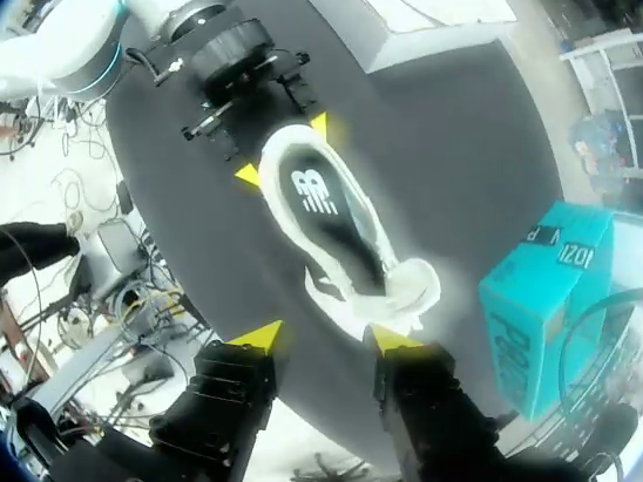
proximity winner point (285,419) vs point (370,411) - Point (370,411)
point (370,411) → point (376,41) length - 0.577 m
estimated depth of point (244,244) - 0.303 m
line length point (244,244) to point (150,328) - 1.018 m
point (304,62) or point (150,328) farther away - Point (150,328)
